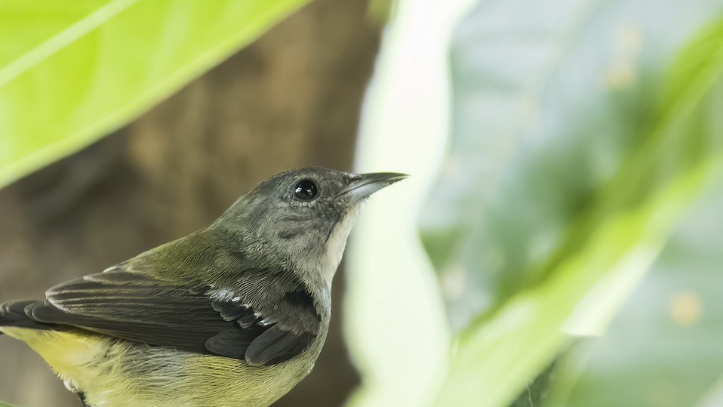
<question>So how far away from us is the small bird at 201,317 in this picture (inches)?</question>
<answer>11.3 inches</answer>
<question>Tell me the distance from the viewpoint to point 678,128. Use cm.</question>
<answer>12.7 centimetres</answer>
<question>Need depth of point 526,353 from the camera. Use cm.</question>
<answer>12.4 centimetres</answer>
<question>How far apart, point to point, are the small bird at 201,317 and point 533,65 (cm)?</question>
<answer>16.2 centimetres</answer>
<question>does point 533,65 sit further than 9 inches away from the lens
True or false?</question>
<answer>false</answer>
